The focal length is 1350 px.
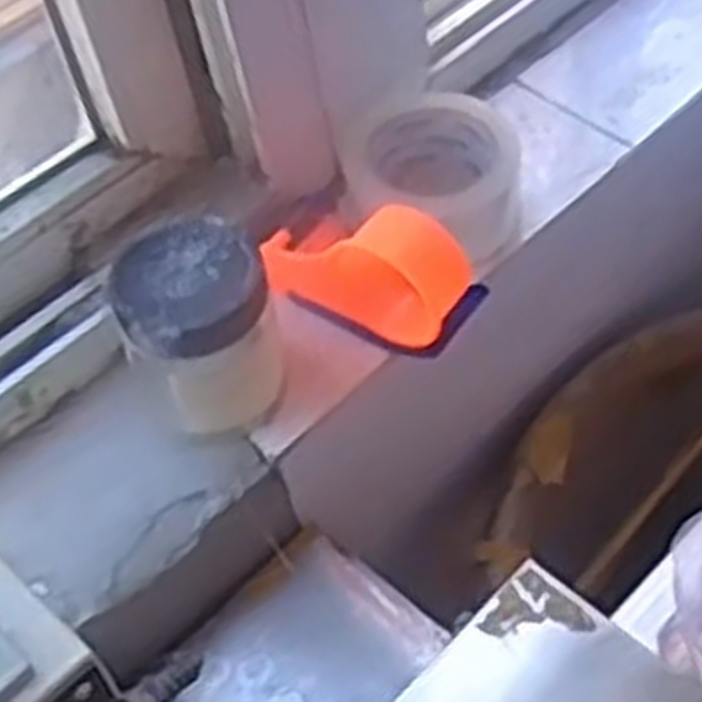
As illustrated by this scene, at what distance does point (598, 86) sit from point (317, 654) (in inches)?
18.15

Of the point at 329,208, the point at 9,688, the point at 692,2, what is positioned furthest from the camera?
the point at 692,2

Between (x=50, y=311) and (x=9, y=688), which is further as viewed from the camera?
(x=50, y=311)

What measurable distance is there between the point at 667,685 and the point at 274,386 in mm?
307

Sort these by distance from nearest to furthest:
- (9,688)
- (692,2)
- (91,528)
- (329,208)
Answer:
(9,688) → (91,528) → (329,208) → (692,2)

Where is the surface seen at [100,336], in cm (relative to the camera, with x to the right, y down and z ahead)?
(-15.0, -0.9, 82.8)

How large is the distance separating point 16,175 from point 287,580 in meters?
0.29

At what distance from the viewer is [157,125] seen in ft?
2.80

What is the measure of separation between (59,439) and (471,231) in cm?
28.2

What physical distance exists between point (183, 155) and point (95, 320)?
0.409ft

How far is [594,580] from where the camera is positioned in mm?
916

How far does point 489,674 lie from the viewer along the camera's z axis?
58.8 centimetres

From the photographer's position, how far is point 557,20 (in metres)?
1.00

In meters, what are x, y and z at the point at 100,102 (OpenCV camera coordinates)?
(-0.151, -0.151, 0.822)

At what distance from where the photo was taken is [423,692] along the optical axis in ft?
1.92

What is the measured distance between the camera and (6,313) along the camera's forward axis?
32.34 inches

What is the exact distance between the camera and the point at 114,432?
82.9cm

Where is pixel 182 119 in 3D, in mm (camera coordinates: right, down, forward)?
(-107, -147, 860)

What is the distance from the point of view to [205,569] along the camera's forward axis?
2.528ft

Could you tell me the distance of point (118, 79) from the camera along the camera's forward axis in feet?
2.69

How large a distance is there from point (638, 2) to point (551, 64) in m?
0.09

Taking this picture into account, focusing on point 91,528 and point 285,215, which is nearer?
point 91,528

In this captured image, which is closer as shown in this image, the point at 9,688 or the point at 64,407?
the point at 9,688
